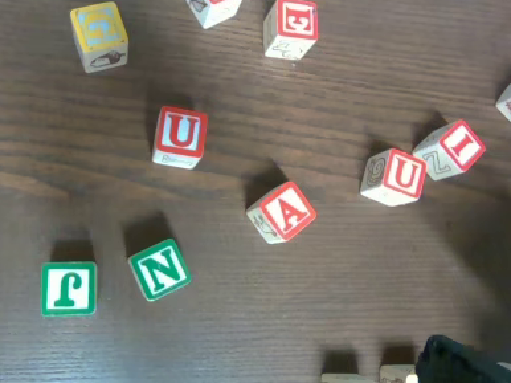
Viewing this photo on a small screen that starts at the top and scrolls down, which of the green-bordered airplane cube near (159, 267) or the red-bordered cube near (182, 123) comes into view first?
the red-bordered cube
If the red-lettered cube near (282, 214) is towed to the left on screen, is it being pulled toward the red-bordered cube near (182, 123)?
yes
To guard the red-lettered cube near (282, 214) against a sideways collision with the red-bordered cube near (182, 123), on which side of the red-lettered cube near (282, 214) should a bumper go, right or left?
left
